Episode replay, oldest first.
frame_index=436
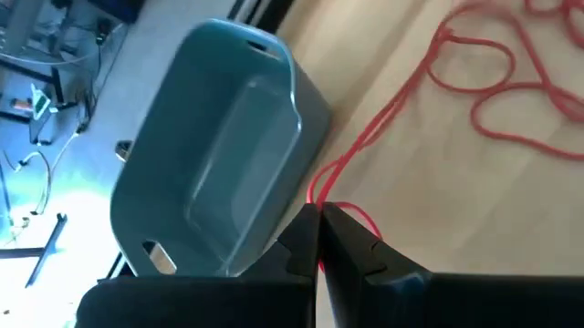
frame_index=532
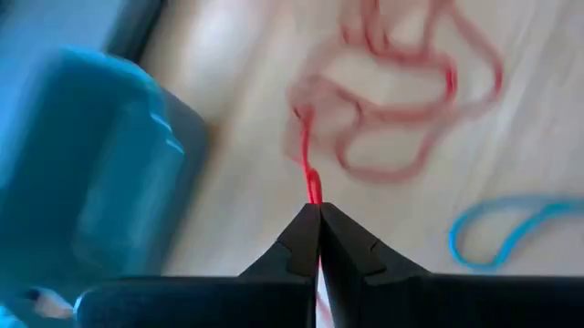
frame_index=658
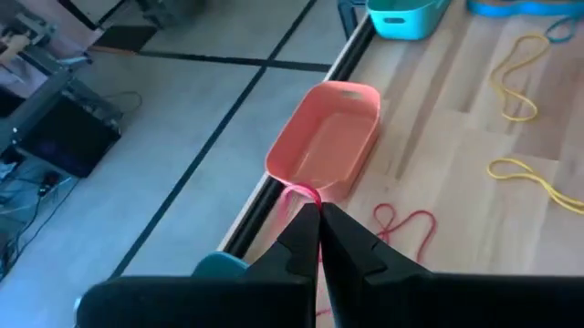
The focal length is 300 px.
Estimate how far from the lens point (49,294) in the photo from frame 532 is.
18 centimetres.

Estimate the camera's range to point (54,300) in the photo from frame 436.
224 centimetres.

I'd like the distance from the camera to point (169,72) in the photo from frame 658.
275 centimetres.

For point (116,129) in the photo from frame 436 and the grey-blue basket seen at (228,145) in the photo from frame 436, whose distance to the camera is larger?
Point (116,129) in the photo from frame 436.

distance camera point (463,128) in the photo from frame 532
16 centimetres.

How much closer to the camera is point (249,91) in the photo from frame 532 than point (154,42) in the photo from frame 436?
183 centimetres.

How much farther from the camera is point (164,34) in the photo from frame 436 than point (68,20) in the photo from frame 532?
170 centimetres.

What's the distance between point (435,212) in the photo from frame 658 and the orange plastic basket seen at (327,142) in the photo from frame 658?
17 centimetres.

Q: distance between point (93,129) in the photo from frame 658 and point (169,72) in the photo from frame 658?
83 centimetres.

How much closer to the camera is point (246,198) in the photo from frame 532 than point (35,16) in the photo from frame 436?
192 centimetres.

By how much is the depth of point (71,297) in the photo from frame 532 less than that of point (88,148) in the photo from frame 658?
217 centimetres.

